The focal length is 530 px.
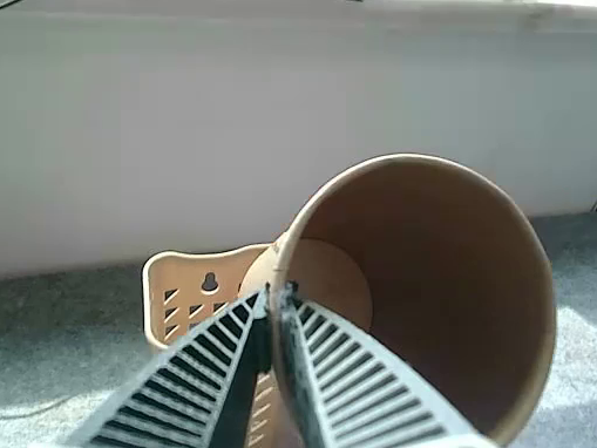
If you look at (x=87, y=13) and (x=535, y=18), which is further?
(x=535, y=18)

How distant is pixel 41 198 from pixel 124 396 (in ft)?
1.386

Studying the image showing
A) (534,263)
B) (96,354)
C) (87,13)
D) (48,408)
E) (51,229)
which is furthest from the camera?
(51,229)

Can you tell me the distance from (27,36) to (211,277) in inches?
8.84

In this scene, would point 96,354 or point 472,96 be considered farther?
point 472,96

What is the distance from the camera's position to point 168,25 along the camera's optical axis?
404 millimetres

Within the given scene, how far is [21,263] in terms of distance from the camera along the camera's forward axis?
0.495m

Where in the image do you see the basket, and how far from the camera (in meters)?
[191,294], 0.332 meters

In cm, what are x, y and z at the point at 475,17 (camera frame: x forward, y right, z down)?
(46.7, 15.5, -18.1)

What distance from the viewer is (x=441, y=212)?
0.177 meters

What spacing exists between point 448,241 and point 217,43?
31.0cm

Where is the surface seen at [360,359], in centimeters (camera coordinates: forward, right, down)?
(10.2, 1.2, 2.6)

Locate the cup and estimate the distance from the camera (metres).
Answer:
(429, 282), 0.196 metres

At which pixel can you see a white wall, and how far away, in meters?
[266,93], 0.472 meters

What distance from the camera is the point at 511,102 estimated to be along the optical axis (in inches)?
22.62

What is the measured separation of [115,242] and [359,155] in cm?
26.1

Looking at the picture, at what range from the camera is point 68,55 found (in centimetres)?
39.7

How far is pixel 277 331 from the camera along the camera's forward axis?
0.125 metres

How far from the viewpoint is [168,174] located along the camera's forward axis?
49.0 cm

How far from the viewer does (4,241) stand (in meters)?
0.476
